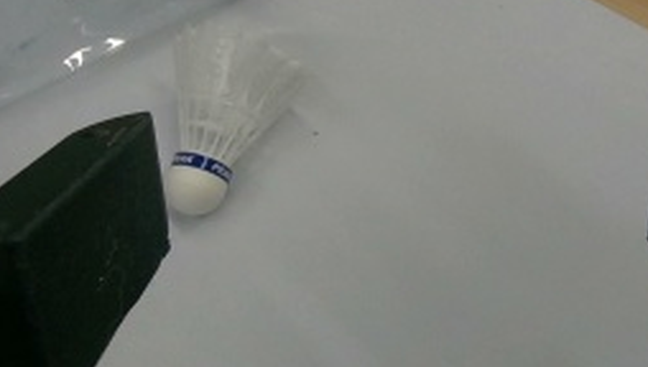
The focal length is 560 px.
Query: Tell me how far into the scene the surface at (582, 108) sits, measured from the camera. Answer in m. No need to be exact.
Result: around 0.29 m
Query: Tell me how far into the scene the shuttlecock seen at (218, 115) sits, measured from the camera. Answer in m. No need to be exact.
Result: around 0.26 m
Query: Tell me how far into the scene the surface at (378, 177) sits, measured from the camera. Answer in m. No need to be exact.
Result: around 0.26 m
